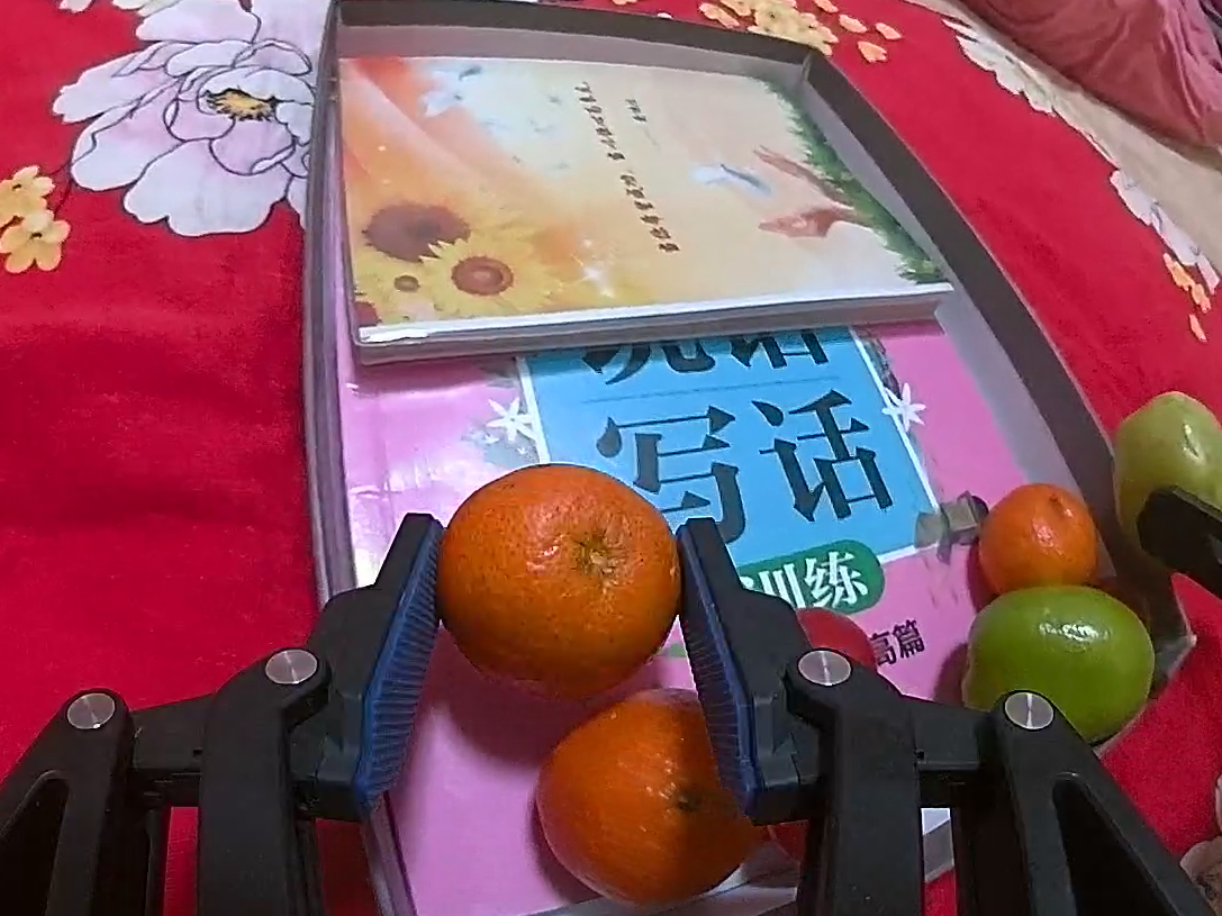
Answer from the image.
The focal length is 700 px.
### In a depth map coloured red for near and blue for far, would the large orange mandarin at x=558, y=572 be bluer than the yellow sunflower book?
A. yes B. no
B

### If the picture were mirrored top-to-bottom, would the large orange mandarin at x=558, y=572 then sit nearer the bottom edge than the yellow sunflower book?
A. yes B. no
B

